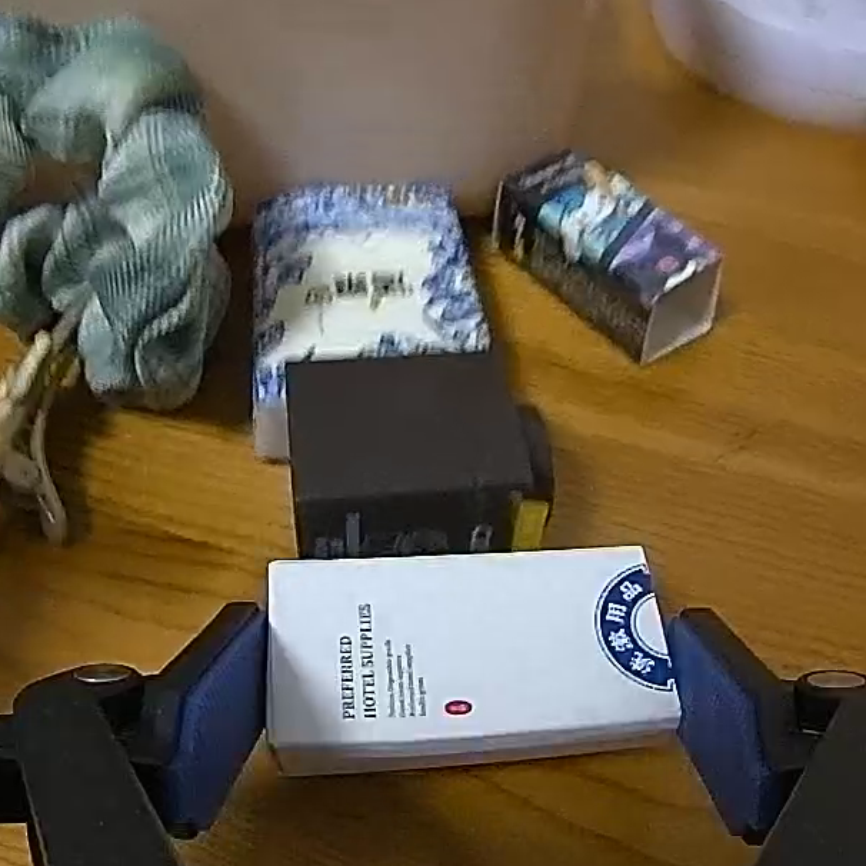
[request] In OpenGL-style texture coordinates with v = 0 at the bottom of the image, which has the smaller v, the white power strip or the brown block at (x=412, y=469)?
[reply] the brown block
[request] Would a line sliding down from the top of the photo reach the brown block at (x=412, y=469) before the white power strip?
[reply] no
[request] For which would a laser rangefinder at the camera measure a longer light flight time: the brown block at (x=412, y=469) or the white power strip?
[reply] the white power strip
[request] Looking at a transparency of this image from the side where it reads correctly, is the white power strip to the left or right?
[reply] right
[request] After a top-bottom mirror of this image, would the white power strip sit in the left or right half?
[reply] right
